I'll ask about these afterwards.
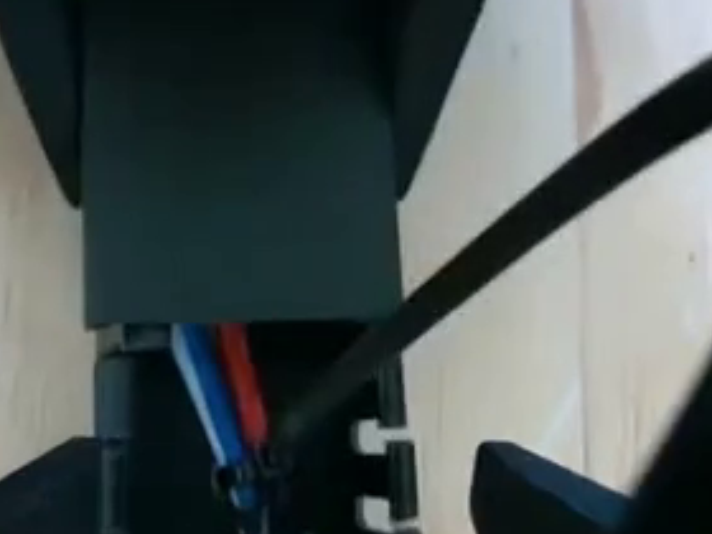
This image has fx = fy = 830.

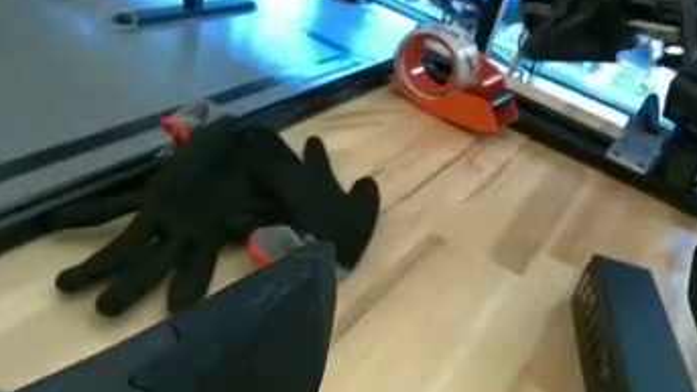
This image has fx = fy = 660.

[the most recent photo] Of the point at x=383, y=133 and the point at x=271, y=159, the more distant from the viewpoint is the point at x=383, y=133.
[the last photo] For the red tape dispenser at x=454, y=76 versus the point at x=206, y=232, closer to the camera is the point at x=206, y=232.
